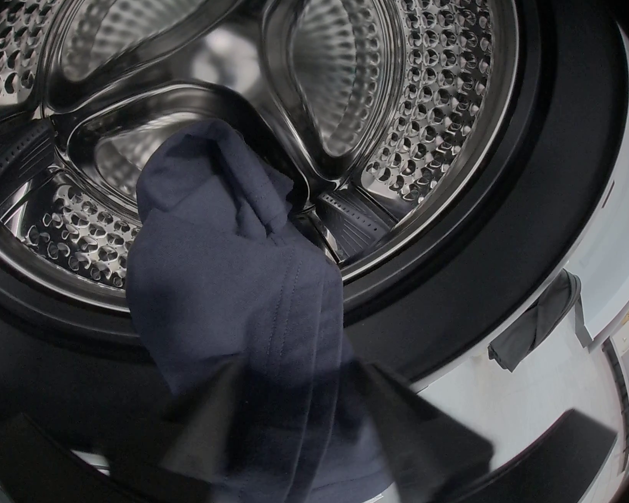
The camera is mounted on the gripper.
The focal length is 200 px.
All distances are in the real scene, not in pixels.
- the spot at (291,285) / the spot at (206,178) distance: 92 mm
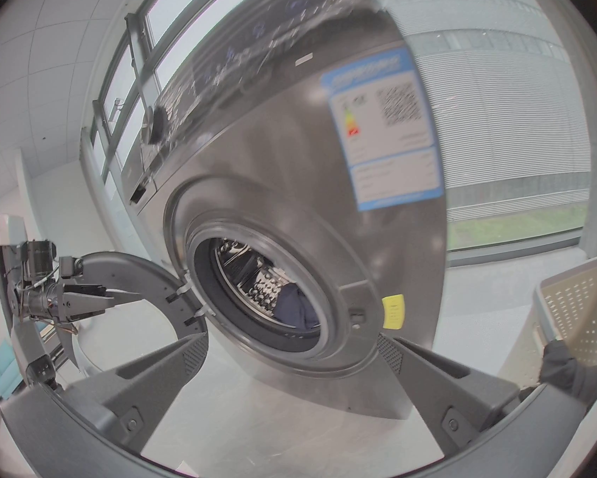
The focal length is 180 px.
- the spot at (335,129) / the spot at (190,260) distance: 345 mm
